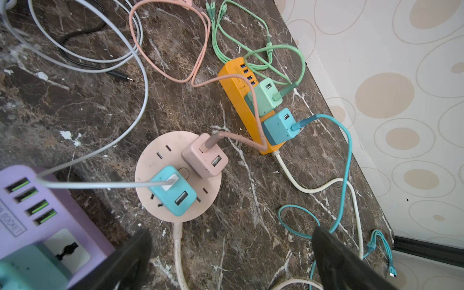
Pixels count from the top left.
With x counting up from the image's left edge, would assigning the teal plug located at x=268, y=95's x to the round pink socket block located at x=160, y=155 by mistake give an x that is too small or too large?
too large
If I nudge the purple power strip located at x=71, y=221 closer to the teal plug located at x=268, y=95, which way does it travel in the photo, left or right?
right
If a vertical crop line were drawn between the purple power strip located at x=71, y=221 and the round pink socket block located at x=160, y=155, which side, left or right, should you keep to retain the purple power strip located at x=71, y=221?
left
